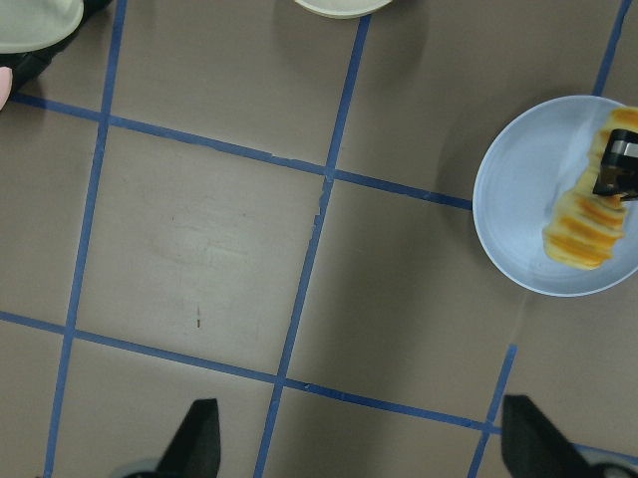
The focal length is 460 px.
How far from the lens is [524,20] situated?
0.455 m

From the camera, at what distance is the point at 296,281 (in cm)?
50.3

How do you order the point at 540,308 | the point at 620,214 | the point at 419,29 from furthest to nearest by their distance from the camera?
1. the point at 540,308
2. the point at 419,29
3. the point at 620,214

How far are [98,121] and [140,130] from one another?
0.045 meters

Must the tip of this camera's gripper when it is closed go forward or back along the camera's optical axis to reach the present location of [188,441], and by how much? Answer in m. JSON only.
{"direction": "back", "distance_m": 0.042}

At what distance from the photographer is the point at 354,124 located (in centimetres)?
47.5

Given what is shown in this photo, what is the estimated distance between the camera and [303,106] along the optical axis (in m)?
0.473

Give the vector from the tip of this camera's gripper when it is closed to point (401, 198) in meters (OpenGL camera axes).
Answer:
(0.070, 0.100, -0.325)

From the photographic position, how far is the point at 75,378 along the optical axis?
0.527m

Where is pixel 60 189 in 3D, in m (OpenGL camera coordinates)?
(-0.281, 0.052, -0.493)

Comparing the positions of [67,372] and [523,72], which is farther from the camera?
[67,372]

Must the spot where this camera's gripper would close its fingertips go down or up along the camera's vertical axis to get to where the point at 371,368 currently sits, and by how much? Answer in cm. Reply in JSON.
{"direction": "down", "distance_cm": 8.8}

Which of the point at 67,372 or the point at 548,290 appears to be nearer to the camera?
the point at 548,290

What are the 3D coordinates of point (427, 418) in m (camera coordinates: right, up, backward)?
(0.118, -0.206, -0.525)

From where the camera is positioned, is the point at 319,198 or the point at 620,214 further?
the point at 319,198

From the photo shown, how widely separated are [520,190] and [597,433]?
29.7 centimetres

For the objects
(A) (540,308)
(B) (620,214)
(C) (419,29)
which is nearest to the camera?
(B) (620,214)

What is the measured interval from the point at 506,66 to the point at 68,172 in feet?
1.535

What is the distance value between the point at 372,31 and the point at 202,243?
0.280m

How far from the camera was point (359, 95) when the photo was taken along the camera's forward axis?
470mm

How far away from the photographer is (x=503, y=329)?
0.506 meters

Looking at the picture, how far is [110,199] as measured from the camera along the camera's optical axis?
0.493m

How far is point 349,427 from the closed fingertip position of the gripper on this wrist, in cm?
40.1

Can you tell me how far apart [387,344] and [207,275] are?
21.2 centimetres

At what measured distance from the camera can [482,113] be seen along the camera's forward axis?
0.470 metres

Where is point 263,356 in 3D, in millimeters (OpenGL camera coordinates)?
(-67, -132, -517)

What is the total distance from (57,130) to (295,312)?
31.7 cm
